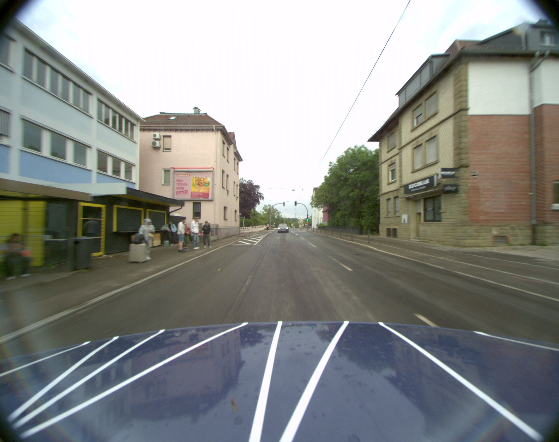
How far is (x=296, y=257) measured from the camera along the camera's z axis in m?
9.15

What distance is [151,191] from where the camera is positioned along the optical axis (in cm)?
1838

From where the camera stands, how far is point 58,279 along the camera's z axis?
570 centimetres

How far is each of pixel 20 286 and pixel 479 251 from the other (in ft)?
59.0

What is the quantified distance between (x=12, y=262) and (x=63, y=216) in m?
2.21

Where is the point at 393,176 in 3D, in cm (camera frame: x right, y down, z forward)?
(1127, -460, 1955)

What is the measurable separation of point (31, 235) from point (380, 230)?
77.9 feet

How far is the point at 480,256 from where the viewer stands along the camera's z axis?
29.5 ft

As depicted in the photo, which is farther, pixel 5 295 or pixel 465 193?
pixel 465 193

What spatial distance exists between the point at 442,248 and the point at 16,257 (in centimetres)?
1803

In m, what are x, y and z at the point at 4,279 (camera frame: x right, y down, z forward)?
(-7.08, 1.44, 5.04)

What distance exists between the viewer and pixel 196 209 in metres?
22.5

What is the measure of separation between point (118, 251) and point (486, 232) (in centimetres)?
1920

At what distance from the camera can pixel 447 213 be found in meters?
12.0

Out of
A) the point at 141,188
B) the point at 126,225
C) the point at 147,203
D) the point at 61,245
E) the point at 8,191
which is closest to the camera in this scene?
the point at 8,191

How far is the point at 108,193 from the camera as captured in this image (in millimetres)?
8448

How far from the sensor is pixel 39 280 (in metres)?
5.62

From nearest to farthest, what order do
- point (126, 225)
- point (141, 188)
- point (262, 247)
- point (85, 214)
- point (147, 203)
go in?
point (85, 214)
point (126, 225)
point (147, 203)
point (262, 247)
point (141, 188)

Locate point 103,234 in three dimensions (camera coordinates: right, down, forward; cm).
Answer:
(-772, 50, 856)

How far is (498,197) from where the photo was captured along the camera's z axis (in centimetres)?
1100

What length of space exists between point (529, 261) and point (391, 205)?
39.9ft

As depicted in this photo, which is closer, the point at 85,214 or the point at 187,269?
the point at 187,269

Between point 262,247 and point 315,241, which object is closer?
point 262,247
